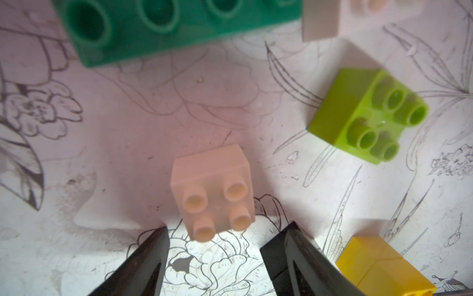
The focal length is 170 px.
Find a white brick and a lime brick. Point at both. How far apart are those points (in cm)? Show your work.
White brick: pixel (212, 184), depth ≈ 6.5 cm
Lime brick: pixel (366, 115), depth ≈ 6.7 cm
Offset in the image plane ≈ 6.8 cm
Depth offset = 6.7 - 6.5 = 0.2 cm
Distance = √(offset in the image plane² + depth offset²) = √(6.8² + 0.2²) = 6.8 cm
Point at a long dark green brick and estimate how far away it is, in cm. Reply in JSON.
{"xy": [179, 25], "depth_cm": 4.4}
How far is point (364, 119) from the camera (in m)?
0.068
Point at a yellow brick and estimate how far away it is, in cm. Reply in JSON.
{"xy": [379, 267], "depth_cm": 11.5}
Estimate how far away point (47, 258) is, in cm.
8.7
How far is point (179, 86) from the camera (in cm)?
6.8
